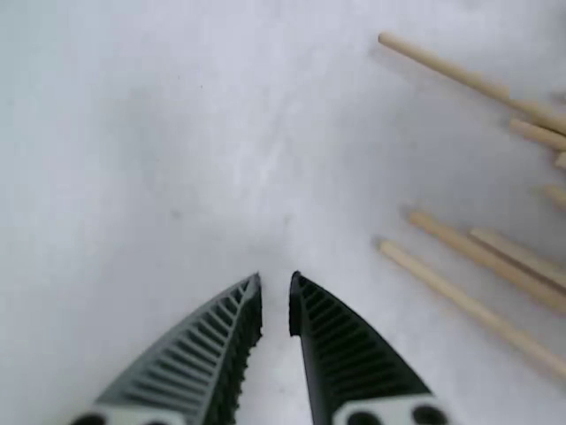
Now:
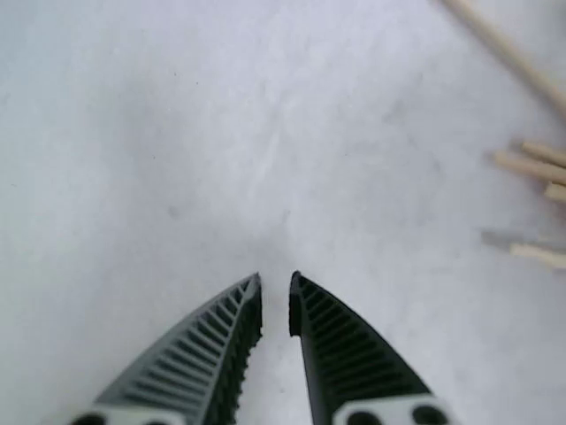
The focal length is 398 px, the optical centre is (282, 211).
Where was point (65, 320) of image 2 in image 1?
[69, 319]
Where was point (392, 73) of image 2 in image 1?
[393, 78]
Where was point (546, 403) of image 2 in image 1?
[544, 406]
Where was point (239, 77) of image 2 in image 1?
[242, 81]
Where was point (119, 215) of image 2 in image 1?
[123, 217]
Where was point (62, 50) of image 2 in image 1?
[68, 52]
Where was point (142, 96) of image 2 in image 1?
[147, 99]
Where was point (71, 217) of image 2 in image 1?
[75, 218]
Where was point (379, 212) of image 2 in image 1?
[380, 215]
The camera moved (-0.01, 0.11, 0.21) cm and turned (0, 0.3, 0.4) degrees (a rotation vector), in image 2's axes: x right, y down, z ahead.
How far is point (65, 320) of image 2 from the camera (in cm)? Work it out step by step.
Same point in image 1: (69, 319)
Lens distortion: small
With the camera's turn undone = (69, 319) rotated by (0, -0.3, -0.4) degrees = (67, 321)
Parallax in x = 67 - 65 = 2 px, too small to triangulate
Depth by eye ≈ 17.8 cm
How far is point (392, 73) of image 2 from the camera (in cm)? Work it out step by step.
Same point in image 1: (393, 78)
Lens distortion: small
With the camera's turn undone = (393, 78) rotated by (0, -0.3, -0.4) degrees = (390, 77)
Parallax in y = 77 - 73 = 4 px, too small to triangulate
Depth by eye ≈ 16.6 cm
